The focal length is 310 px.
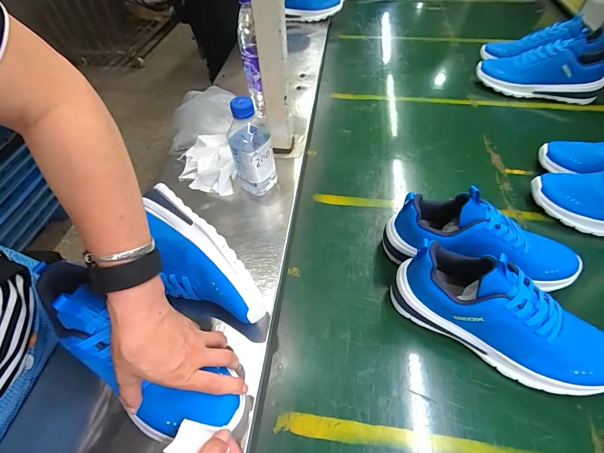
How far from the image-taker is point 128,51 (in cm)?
214.6

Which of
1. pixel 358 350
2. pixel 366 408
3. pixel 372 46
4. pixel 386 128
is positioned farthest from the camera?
pixel 372 46

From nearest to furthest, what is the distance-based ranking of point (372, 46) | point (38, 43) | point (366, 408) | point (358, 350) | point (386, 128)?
1. point (38, 43)
2. point (366, 408)
3. point (358, 350)
4. point (386, 128)
5. point (372, 46)

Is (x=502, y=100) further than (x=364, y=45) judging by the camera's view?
No

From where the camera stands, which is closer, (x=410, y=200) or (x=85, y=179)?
(x=85, y=179)

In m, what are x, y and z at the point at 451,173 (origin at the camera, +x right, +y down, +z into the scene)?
(0.283, -0.100, 0.595)

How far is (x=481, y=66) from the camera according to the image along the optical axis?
758mm

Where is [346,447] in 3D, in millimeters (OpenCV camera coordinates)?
(49, 243, 345)

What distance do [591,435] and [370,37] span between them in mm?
998

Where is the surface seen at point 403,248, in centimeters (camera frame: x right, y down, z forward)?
(14.4, 3.1, 44.5)

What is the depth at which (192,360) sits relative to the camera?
30.6 cm

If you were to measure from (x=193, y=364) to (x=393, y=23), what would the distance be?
1166 mm

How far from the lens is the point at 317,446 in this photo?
1.136 feet

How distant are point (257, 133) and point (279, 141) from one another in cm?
7.8

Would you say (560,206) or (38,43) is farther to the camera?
(560,206)

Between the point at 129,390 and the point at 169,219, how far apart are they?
20.1 cm

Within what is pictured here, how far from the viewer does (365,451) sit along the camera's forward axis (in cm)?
34.2

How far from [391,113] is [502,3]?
774 mm

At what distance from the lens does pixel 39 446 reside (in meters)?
0.363

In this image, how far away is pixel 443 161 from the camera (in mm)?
616

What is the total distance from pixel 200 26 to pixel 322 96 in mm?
544

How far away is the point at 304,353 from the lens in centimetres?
41.0

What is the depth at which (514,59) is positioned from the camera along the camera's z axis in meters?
0.722
